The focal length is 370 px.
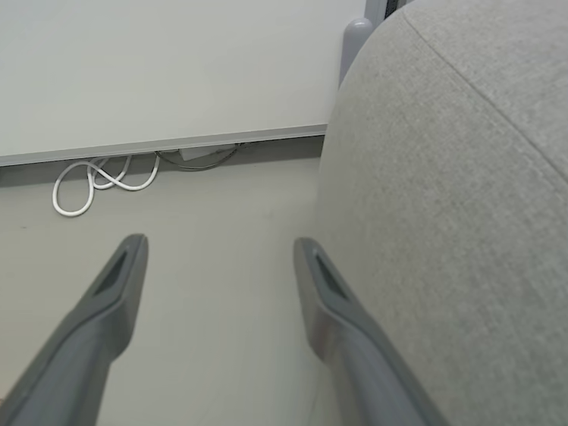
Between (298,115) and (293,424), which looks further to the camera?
(298,115)

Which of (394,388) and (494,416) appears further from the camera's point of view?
(494,416)

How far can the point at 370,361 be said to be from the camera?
0.069 metres

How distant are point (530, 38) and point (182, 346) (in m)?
0.418

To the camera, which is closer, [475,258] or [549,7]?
[475,258]

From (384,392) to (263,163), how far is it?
0.654m

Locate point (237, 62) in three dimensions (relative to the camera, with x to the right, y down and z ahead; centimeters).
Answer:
(-7.1, -22.3, 55.5)

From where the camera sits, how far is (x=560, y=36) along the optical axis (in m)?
0.182

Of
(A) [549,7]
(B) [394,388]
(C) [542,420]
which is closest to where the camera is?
(B) [394,388]

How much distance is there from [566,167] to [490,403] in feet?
0.261

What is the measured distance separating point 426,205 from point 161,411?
0.354m

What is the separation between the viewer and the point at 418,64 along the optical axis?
223mm

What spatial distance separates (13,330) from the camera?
432 millimetres

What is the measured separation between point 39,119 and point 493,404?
2.209 feet

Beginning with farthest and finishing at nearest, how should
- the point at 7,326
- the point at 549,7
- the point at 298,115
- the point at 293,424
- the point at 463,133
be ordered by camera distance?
the point at 298,115
the point at 7,326
the point at 293,424
the point at 549,7
the point at 463,133

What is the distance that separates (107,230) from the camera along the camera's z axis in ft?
1.873

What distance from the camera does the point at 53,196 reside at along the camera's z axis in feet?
2.027

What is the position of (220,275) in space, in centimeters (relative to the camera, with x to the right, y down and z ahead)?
(-9.1, 8.9, 51.3)

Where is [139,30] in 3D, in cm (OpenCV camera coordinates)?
(-20.1, -25.5, 50.0)

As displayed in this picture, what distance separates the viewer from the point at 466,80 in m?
0.189

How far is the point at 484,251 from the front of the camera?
0.463ft

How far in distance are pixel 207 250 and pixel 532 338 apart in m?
0.469

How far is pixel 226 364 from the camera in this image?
0.420 m
